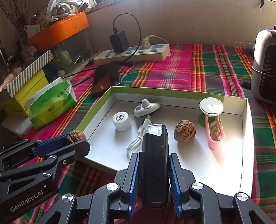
camera range to the round white lid at column 211, row 106 - 18.5 centimetres
distance camera to the glossy pink oval holder at column 214, row 131 - 17.5 centimetres
the round white capped jar at column 122, row 120 z distance from camera - 23.0 centimetres
